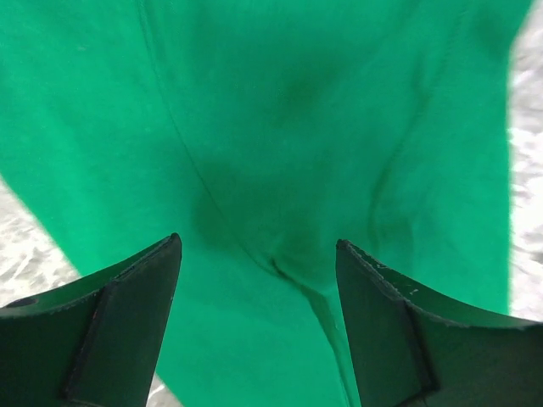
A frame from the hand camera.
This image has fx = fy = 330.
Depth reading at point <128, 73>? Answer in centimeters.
About 14.2 centimetres
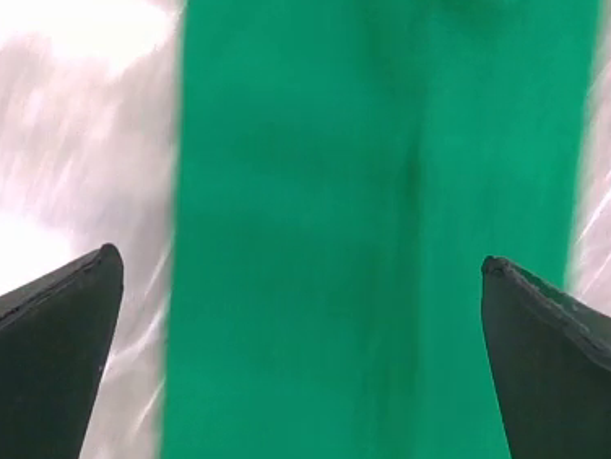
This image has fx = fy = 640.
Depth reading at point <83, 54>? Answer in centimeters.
About 29.0 centimetres
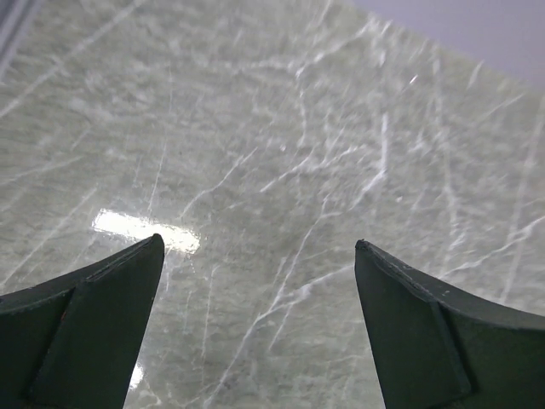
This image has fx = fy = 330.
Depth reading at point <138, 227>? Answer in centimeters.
About 36.6 centimetres
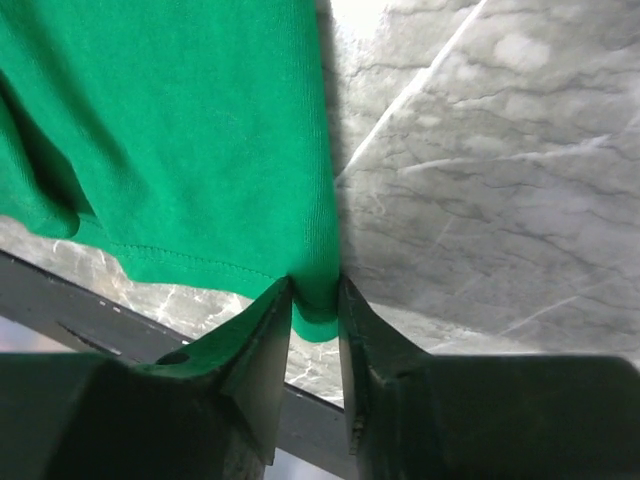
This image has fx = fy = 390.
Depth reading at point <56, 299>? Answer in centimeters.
About 28.0 centimetres
